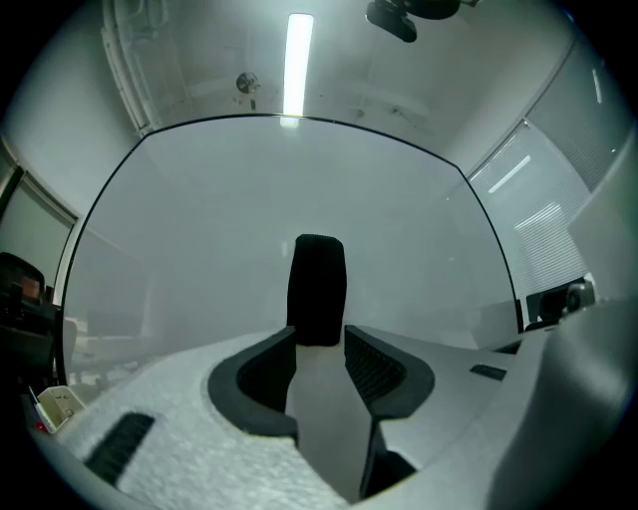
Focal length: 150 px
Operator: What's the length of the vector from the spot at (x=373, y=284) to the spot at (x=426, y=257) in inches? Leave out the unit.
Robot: 4.6
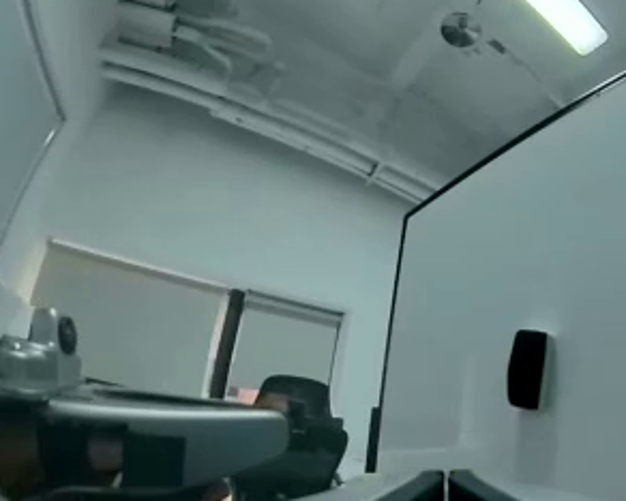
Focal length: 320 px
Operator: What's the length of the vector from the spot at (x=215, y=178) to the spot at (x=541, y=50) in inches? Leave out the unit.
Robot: 95.8
